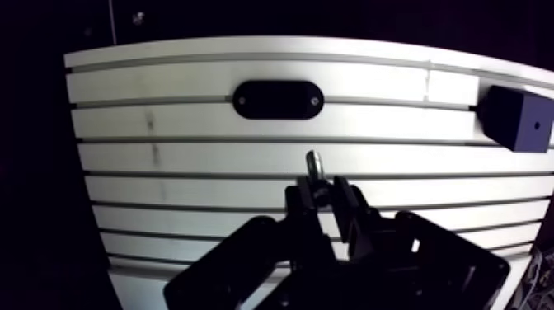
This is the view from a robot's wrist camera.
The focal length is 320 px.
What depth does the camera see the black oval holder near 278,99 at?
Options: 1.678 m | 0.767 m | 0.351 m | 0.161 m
0.351 m
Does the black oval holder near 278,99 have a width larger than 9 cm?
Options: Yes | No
No
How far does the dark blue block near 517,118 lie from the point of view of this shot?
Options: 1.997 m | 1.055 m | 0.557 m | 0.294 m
0.294 m
